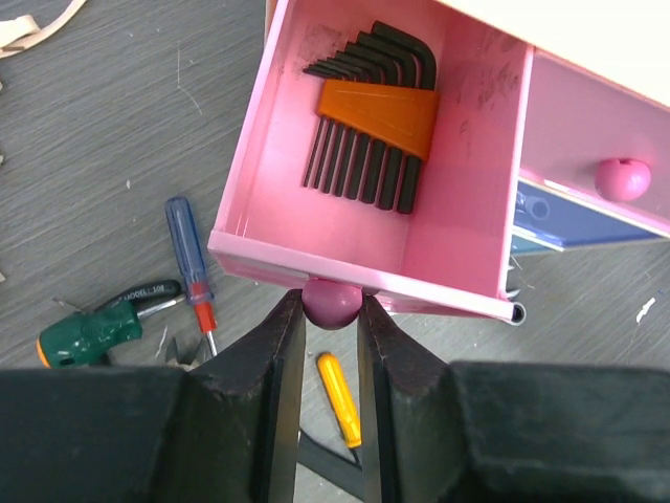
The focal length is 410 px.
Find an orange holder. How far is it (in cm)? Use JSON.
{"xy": [375, 115], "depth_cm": 17.0}
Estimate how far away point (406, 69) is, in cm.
17.5
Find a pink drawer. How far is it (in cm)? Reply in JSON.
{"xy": [476, 157], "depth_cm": 13.5}
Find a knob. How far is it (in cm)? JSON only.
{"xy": [623, 178], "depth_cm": 16.1}
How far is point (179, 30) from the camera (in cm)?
33.0
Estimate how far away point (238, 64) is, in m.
0.34
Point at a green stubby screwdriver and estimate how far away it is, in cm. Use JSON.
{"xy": [89, 333], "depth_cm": 26.7}
